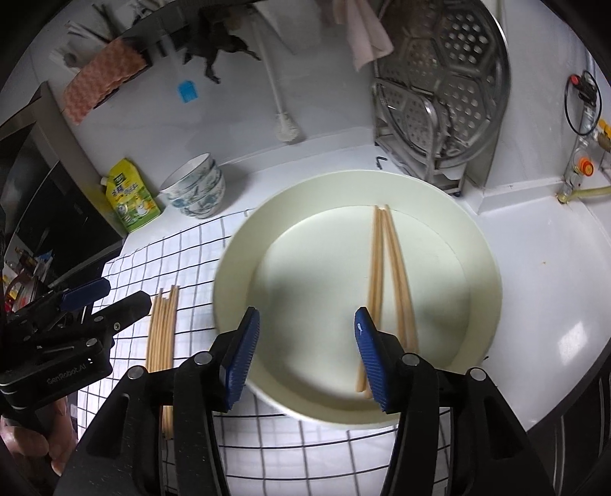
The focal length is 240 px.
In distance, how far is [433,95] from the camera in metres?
0.23

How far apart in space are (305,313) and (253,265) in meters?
0.10

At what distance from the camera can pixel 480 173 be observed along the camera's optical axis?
275 millimetres

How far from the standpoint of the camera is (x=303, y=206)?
12.65 inches

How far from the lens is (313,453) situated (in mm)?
181

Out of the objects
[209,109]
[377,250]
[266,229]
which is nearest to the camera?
[377,250]

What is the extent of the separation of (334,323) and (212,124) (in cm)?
44.3

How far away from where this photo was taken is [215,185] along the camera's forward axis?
391 mm

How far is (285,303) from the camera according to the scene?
0.876 feet

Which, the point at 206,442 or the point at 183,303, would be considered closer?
the point at 206,442

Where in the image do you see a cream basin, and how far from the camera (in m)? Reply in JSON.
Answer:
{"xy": [492, 267], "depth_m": 0.177}

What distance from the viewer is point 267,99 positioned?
378 mm

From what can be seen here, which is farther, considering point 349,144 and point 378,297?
point 349,144

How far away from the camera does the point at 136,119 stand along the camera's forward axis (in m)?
0.34

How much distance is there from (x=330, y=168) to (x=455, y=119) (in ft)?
0.90

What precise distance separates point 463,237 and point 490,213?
0.514ft

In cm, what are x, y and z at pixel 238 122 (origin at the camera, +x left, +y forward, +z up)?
(14.0, 40.7, 28.4)

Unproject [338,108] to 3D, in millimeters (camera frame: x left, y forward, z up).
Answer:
(-68, 413, 318)
